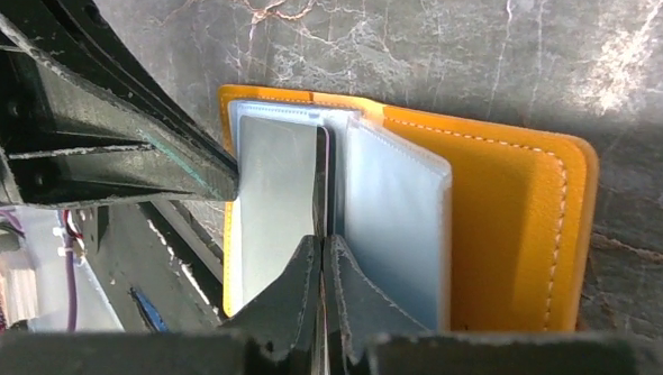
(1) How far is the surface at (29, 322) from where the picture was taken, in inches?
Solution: 30.3 inches
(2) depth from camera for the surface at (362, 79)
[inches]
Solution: 5.7 inches
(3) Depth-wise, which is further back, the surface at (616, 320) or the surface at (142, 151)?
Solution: the surface at (142, 151)
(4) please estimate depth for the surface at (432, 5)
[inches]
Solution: 4.8 inches
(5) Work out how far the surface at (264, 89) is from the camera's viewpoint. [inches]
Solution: 7.1 inches
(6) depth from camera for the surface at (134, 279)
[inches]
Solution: 12.8 inches
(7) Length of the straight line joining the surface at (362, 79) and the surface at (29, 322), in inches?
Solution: 32.8 inches
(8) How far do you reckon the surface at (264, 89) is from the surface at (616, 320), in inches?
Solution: 5.2 inches
